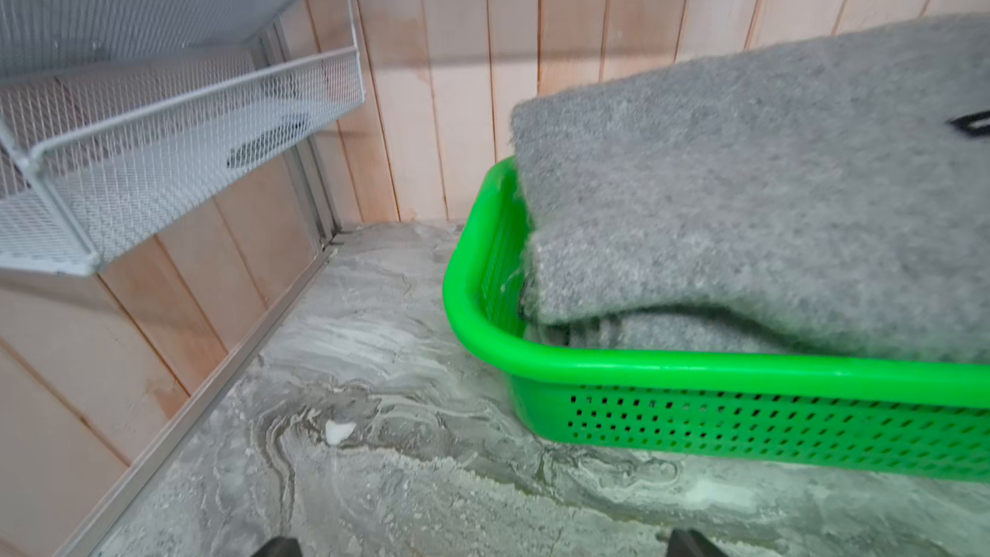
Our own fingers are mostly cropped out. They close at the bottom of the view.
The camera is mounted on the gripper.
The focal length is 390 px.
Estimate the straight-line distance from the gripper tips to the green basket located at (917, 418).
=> 0.188 meters.
